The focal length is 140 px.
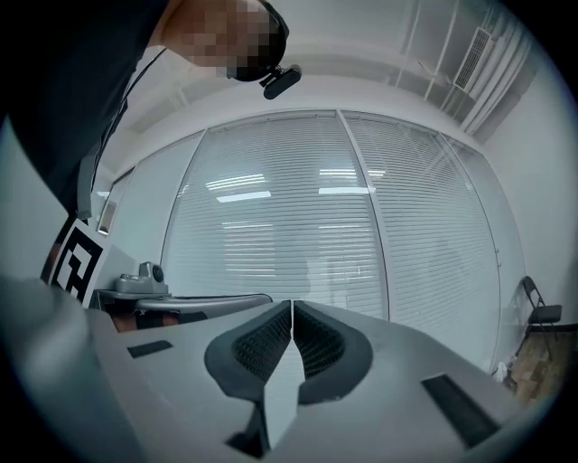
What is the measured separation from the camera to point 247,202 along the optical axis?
58.5 cm

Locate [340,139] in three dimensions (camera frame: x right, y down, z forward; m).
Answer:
(0.276, -0.532, 0.665)

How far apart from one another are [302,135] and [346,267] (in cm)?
75.0

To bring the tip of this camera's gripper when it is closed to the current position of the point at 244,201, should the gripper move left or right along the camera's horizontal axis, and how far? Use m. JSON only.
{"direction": "left", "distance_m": 0.205}

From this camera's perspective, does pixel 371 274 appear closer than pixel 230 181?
Yes

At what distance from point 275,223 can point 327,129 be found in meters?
0.68

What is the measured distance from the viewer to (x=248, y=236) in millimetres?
534

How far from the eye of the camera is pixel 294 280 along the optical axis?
0.47 m

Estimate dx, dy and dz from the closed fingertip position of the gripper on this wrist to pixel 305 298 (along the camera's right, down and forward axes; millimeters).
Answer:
(56, 174, 337)

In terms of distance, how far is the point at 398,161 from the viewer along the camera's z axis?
23.20 inches

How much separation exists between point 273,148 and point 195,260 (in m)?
0.69

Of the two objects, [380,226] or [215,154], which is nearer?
[380,226]

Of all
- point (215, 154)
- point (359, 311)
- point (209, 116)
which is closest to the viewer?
point (359, 311)

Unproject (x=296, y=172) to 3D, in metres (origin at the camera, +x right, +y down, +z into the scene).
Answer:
(0.025, -0.287, 0.612)

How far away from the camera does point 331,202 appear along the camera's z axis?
0.55m

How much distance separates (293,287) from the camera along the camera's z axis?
0.46 m

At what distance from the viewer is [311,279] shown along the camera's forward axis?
0.46 m

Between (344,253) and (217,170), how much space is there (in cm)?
77.4

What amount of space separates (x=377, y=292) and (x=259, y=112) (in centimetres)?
132.2

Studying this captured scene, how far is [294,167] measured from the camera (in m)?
0.62

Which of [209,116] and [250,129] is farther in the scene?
[209,116]

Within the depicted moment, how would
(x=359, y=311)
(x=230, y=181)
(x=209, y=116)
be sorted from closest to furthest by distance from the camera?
(x=359, y=311) < (x=230, y=181) < (x=209, y=116)

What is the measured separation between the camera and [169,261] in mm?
533

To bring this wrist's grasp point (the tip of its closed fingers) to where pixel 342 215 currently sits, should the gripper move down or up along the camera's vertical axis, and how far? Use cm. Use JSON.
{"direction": "up", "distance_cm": 12.3}

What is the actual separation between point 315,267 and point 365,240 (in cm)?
21.6

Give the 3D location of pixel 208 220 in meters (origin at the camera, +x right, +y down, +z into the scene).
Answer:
(-0.388, -0.061, 0.578)

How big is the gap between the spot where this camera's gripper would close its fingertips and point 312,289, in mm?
382
